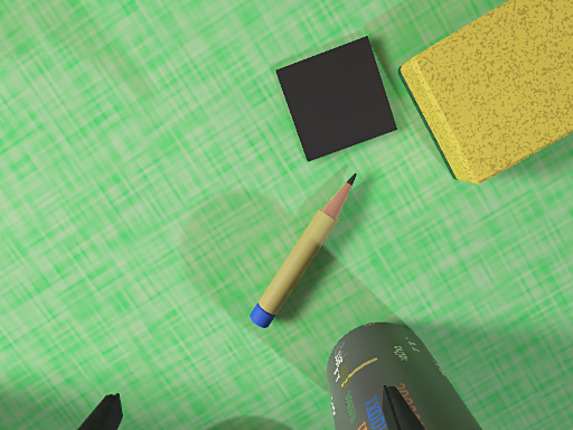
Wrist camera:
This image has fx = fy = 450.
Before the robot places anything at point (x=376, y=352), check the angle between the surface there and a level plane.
90 deg

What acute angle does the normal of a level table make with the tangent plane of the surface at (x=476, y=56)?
90 deg

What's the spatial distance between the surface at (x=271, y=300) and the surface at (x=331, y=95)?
12 cm

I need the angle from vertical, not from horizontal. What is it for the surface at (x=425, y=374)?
0 deg

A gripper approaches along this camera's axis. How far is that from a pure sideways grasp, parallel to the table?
81 deg

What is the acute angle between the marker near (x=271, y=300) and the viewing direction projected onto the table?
31 deg

